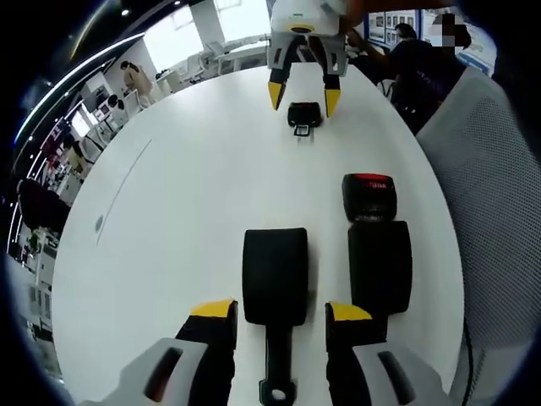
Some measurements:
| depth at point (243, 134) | 260 millimeters |
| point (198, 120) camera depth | 319 millimeters |
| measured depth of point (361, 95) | 295 millimeters |
